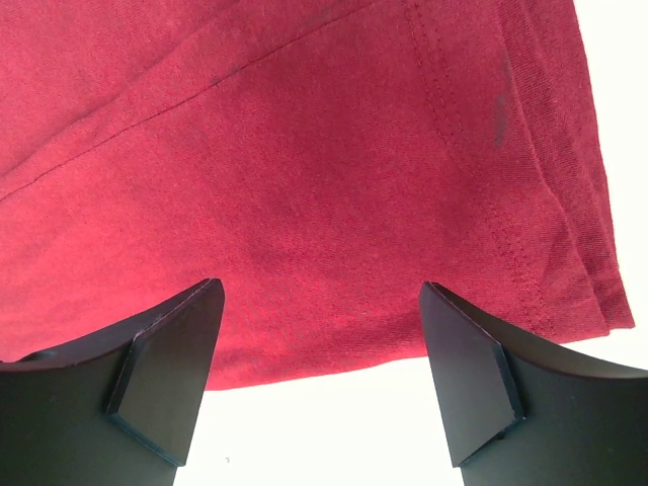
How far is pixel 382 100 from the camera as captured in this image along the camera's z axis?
142 mm

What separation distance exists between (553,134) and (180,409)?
146 mm

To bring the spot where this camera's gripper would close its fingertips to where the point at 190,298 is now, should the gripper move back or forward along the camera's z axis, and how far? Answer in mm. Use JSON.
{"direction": "back", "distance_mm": 32}

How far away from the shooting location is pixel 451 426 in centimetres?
11.4

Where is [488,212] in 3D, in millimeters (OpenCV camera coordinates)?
(62, -12, 151)

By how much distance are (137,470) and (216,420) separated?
18.1 cm

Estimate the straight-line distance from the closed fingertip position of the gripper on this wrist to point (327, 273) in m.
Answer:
0.03

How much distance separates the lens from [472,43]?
0.13m

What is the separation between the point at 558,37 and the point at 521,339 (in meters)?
0.10

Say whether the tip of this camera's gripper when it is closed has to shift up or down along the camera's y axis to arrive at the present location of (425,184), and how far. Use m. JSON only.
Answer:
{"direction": "up", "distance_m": 0.040}

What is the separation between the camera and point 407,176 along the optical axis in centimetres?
15.2

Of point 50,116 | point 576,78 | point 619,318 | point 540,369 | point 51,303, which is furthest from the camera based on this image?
point 51,303

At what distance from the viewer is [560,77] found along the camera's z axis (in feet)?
0.41

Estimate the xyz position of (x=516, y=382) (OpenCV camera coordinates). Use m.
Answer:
(0.036, 0.027, 0.075)

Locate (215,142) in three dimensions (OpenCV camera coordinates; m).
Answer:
(-0.046, -0.042, 0.166)

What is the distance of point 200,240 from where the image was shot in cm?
19.1

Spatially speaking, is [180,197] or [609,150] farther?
[180,197]

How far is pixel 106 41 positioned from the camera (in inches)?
6.19

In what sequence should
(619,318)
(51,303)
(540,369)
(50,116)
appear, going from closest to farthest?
(540,369) < (619,318) < (50,116) < (51,303)

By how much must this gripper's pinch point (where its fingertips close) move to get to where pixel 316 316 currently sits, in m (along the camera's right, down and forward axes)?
(-0.002, 0.018, 0.045)

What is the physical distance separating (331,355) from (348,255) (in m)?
0.06

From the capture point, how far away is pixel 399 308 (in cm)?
18.1

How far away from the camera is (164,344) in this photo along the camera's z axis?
98mm

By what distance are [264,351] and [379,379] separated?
6.3 centimetres

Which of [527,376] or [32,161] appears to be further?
[32,161]

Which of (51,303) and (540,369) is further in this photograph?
(51,303)
